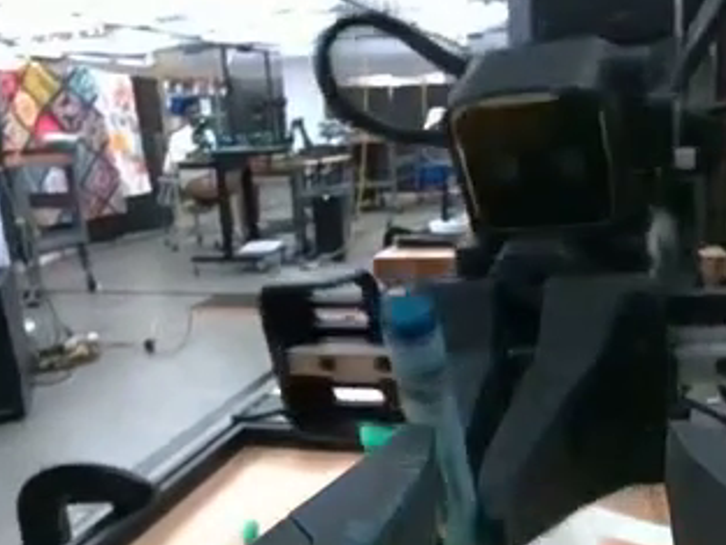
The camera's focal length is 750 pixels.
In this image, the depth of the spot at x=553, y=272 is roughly 21 centimetres.
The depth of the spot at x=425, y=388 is 12 centimetres.
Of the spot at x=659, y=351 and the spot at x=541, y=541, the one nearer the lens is the spot at x=659, y=351.
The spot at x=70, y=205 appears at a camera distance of 582 centimetres.
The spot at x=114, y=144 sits 596 centimetres from the camera.
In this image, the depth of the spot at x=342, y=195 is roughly 587 centimetres.
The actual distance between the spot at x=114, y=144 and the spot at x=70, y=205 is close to 55 centimetres.
